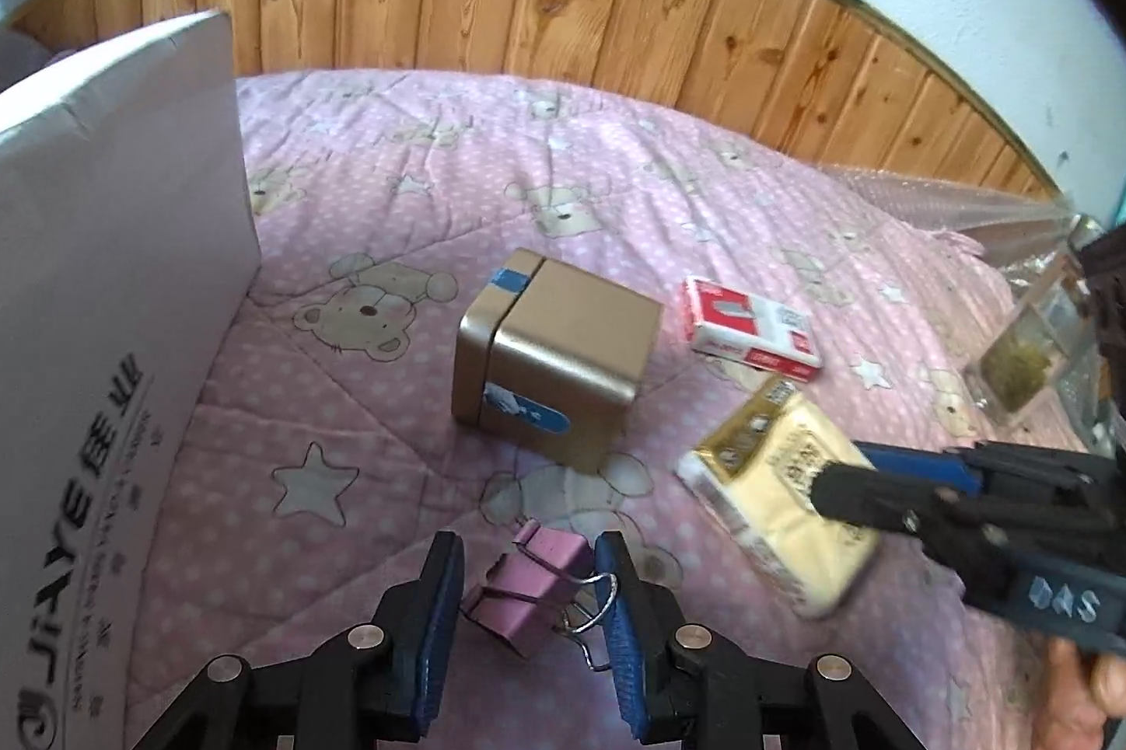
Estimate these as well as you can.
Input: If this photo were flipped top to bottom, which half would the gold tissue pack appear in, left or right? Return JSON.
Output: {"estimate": "right"}
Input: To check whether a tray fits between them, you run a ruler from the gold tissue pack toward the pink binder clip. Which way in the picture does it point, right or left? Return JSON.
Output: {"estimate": "left"}
